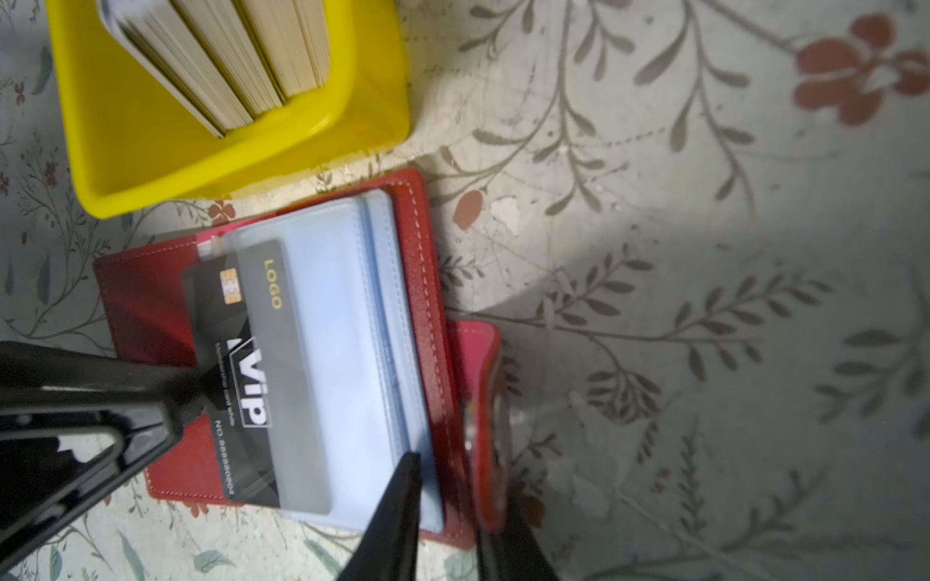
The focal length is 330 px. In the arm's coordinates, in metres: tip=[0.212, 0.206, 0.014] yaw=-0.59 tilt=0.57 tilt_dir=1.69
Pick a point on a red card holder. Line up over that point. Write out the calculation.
Red card holder: at (137, 275)
Where the gripper would land: (445, 469)
Offset right in the image ≈ -0.135 m
Offset up in the image ≈ 0.053 m
Image right, in the arm's axes = (cos(yaw), sin(yaw)) = (cos(-0.59), sin(-0.59)) = (0.831, -0.556)
Image up, in the arm's axes = (-sin(yaw), cos(yaw)) = (0.556, 0.831)
Move = offset right · image right + offset up · image up = -0.135 · (0.831, -0.556) + 0.053 · (0.556, 0.831) = (-0.083, 0.119) m
Goal = tip + move = (0.212, 0.206) + (-0.083, 0.119) = (0.129, 0.325) m
Distance to move = √((-0.083)² + 0.119²) = 0.145 m
Lined up already (within 0.02 m)? 0.145 ≥ 0.02, so no
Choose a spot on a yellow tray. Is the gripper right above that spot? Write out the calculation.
Yellow tray: at (143, 152)
Where the gripper would land: (445, 469)
Offset right in the image ≈ -0.088 m
Offset up in the image ≈ 0.089 m
Image right, in the arm's axes = (cos(yaw), sin(yaw)) = (cos(-0.59), sin(-0.59)) = (0.831, -0.556)
Image up, in the arm's axes = (-sin(yaw), cos(yaw)) = (0.556, 0.831)
Move = offset right · image right + offset up · image up = -0.088 · (0.831, -0.556) + 0.089 · (0.556, 0.831) = (-0.024, 0.123) m
Goal = tip + move = (0.212, 0.206) + (-0.024, 0.123) = (0.188, 0.329) m
Distance to move = √((-0.024)² + 0.123²) = 0.125 m
Lined up (within 0.02 m)? 0.125 ≥ 0.02, so no
